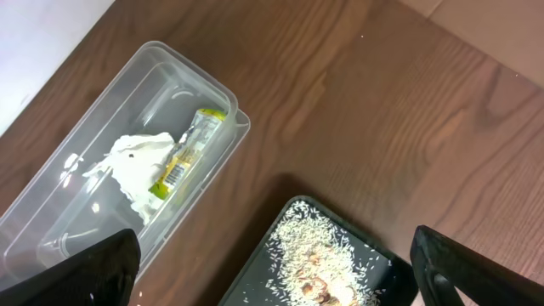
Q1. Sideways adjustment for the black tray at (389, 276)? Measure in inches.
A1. right: 6.2 in

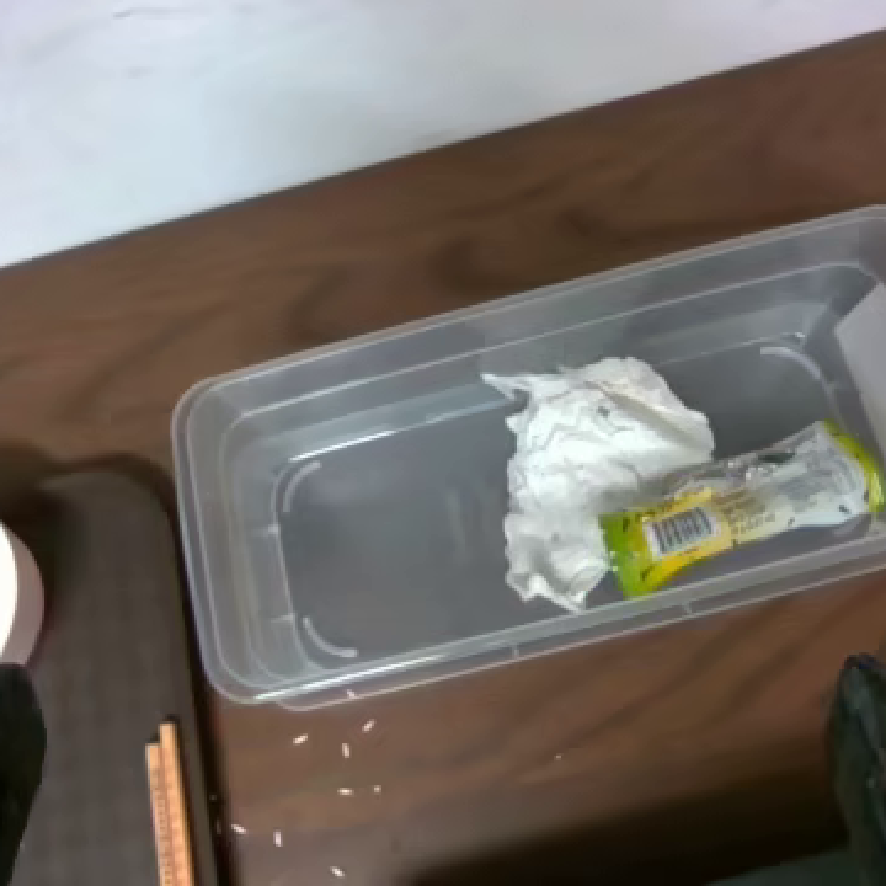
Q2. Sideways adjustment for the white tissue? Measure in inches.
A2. right: 3.5 in

